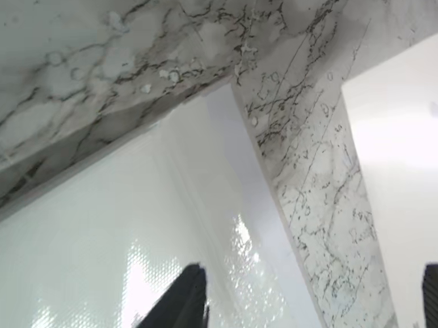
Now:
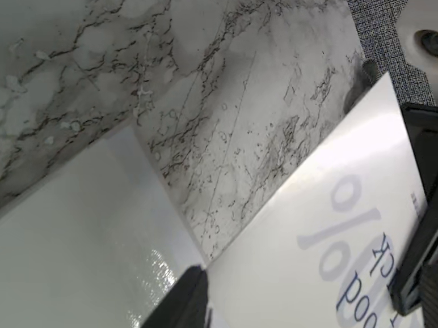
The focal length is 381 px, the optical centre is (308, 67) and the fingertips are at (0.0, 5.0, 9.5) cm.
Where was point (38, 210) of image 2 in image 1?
[130, 160]
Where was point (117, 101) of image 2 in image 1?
[219, 55]
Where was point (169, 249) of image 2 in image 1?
[255, 225]
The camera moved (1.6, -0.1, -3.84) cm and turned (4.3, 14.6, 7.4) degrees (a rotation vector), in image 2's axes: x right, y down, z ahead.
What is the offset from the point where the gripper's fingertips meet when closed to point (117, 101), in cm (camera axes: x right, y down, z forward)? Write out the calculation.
In image 1: (219, 55)
Lens distortion: small
Without the rotation = (219, 55) rotated by (-4.3, -14.6, -7.4) degrees = (109, 103)
Disparity in x = 109 - 117 = -8 px, too small to triangulate
Depth ≈ 20.9 cm
Right of the camera = (x - centre x) × depth / focal length = (117 - 308) × 20.9 / 381 = -10.5 cm
Down from the camera = (y - centre y) × depth / focal length = (101 - 67) × 20.9 / 381 = 1.9 cm
From the fingertips = (right, down, depth) - fingertips = (-10.5, 1.9, 20.9) - (0.0, 5.0, 9.5) = (-10.5, -3.1, 11.4) cm
Would the fingertips close on that exact spot? no
